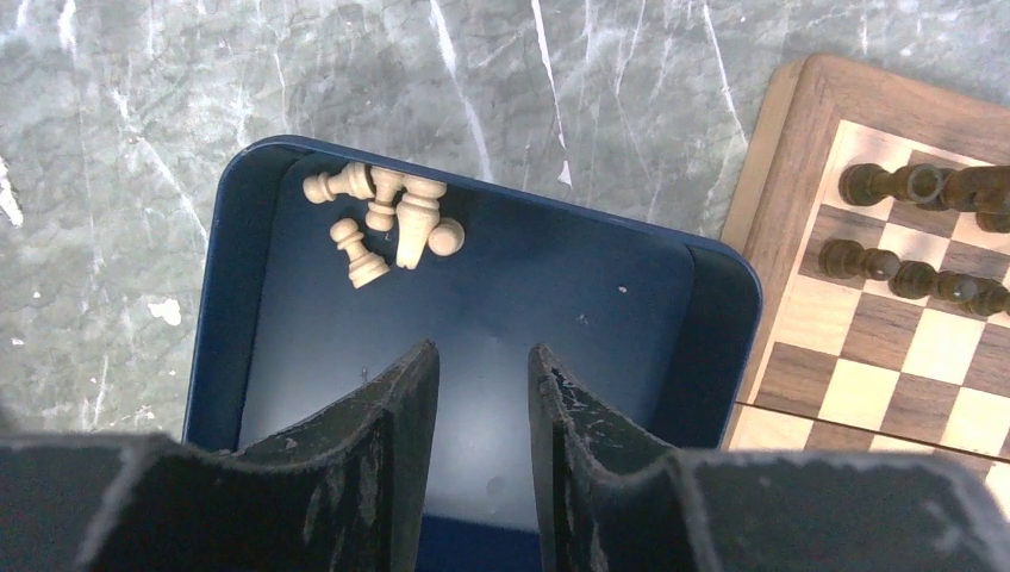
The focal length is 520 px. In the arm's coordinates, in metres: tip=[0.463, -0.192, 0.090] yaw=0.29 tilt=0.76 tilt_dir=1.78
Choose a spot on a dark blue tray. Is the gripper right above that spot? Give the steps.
Dark blue tray: at (594, 283)
Going straight down, the gripper lands at: (475, 304)
Gap right in the picture ≈ 0.053 m
Gap up in the picture ≈ 0.009 m
Picture right, in the arm's axes = (cos(yaw), sin(yaw)) = (cos(0.29), sin(0.29)) = (0.958, 0.286)
Picture up, in the arm's axes = (-sin(yaw), cos(yaw)) = (-0.286, 0.958)
Move = gap right × picture right + gap up × picture up = 0.053 × (0.958, 0.286) + 0.009 × (-0.286, 0.958) = (0.048, 0.024) m
Target = tip + move = (0.463, -0.192) + (0.048, 0.024) = (0.511, -0.168) m
Distance to move = √(0.048² + 0.024²) = 0.054 m
Lined up (within 0.02 m)? 0.054 ≥ 0.02, so no
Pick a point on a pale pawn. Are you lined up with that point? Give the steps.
Pale pawn: at (369, 267)
Going straight down, the gripper lands at: (475, 304)
Gap right in the picture ≈ -0.043 m
Gap up in the picture ≈ 0.017 m
Picture right, in the arm's axes = (cos(yaw), sin(yaw)) = (cos(0.29), sin(0.29)) = (0.958, 0.286)
Picture up, in the arm's axes = (-sin(yaw), cos(yaw)) = (-0.286, 0.958)
Move = gap right × picture right + gap up × picture up = -0.043 × (0.958, 0.286) + 0.017 × (-0.286, 0.958) = (-0.046, 0.004) m
Target = tip + move = (0.463, -0.192) + (-0.046, 0.004) = (0.417, -0.188) m
Distance to move = √((-0.046)² + 0.004²) = 0.046 m
Lined up (within 0.02 m)? 0.046 ≥ 0.02, so no
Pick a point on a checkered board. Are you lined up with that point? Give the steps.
Checkered board: at (881, 378)
Going straight down, the gripper lands at: (475, 304)
Gap right in the picture ≈ 0.177 m
Gap up in the picture ≈ -0.029 m
Picture right, in the arm's axes = (cos(yaw), sin(yaw)) = (cos(0.29), sin(0.29)) = (0.958, 0.286)
Picture up, in the arm's axes = (-sin(yaw), cos(yaw)) = (-0.286, 0.958)
Move = gap right × picture right + gap up × picture up = 0.177 × (0.958, 0.286) + (-0.029) × (-0.286, 0.958) = (0.178, 0.023) m
Target = tip + move = (0.463, -0.192) + (0.178, 0.023) = (0.641, -0.169) m
Distance to move = √(0.178² + 0.023²) = 0.179 m
Lined up (within 0.02 m)? 0.179 ≥ 0.02, so no
